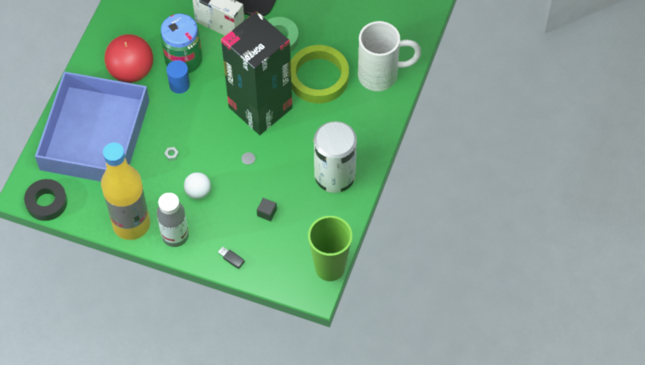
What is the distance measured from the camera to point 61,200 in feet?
7.942

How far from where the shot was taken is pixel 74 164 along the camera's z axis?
7.952 ft

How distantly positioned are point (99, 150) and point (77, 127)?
0.059 m

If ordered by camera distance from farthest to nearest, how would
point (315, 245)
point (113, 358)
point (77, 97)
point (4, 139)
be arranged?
1. point (4, 139)
2. point (113, 358)
3. point (77, 97)
4. point (315, 245)

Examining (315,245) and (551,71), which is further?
(551,71)

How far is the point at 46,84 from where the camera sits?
351.4 cm

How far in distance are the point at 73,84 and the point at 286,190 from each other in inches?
15.85

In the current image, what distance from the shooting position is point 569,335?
3.217m

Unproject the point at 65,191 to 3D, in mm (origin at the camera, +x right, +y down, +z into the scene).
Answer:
(-409, 14, 2429)

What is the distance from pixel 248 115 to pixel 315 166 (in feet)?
0.496

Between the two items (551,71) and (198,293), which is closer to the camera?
(198,293)

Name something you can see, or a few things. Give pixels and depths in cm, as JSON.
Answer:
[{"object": "cube", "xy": [266, 209], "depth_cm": 240.6}, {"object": "box", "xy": [219, 14], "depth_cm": 254.1}]

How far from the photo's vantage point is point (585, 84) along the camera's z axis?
3511 millimetres

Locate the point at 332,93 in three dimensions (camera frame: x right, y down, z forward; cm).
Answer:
(1.6, -14.5, 250.9)

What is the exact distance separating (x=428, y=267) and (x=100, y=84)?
3.418ft

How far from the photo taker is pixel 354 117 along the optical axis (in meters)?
2.514

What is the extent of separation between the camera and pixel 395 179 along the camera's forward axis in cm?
339.5

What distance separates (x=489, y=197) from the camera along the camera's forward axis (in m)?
3.373
